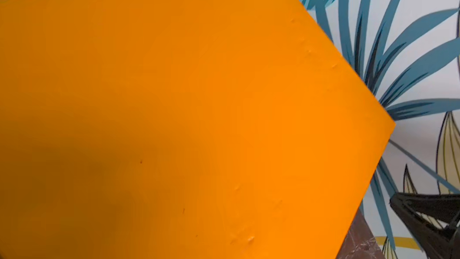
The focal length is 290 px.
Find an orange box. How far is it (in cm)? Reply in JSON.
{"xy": [145, 125], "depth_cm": 18.0}
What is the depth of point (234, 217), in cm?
18.7
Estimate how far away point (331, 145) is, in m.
0.274
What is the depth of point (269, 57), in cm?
27.7
